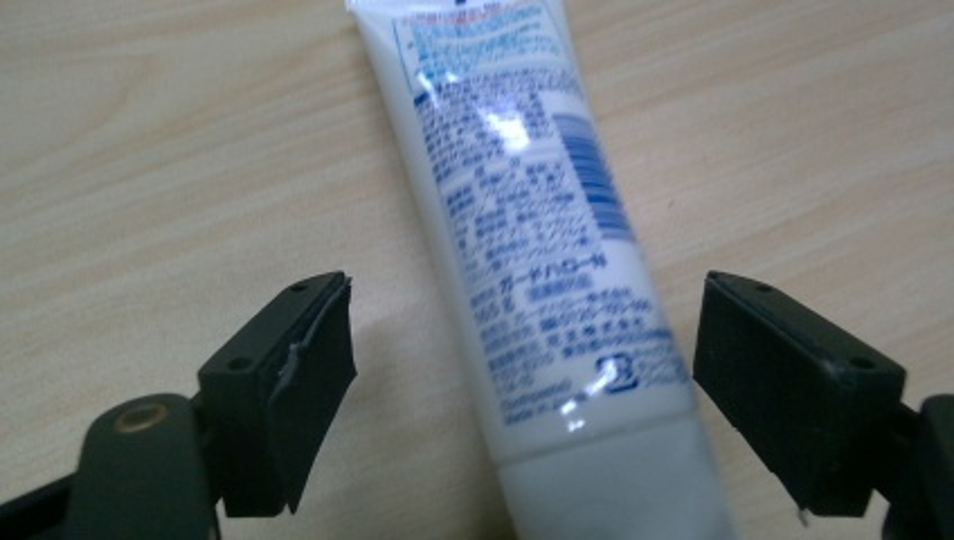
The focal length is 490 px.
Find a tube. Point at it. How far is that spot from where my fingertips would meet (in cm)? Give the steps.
Where the fingertips would meet: pixel (518, 302), depth ≈ 11.4 cm
Tube: pixel (529, 259), depth ≈ 8.8 cm
Ahead = object depth - fingertip depth = 8.8 - 11.4 = -2.6 cm
Right of the fingertips ≈ 0.0 cm
Down from the fingertips ≈ -0.9 cm
Straight-line distance = √(ahead² + right² + down²) = √((-2.6)² + 0.0² + (-0.9)²) = 2.8 cm
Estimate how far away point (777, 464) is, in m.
0.073
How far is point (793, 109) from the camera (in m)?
0.142
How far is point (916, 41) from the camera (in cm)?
15.1
